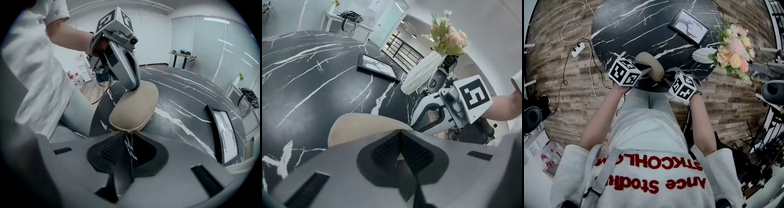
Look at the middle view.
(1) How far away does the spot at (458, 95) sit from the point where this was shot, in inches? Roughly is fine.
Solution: Looks like 5 in.
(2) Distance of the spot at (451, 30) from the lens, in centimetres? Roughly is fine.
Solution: Approximately 13 cm.
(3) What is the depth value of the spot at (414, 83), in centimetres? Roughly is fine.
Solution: Depth: 28 cm.
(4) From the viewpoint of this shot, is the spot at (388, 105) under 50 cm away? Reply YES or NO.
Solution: YES
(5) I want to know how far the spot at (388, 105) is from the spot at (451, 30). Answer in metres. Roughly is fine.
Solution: Around 0.33 m, point to point.
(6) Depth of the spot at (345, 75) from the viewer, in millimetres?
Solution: 200 mm, roughly.
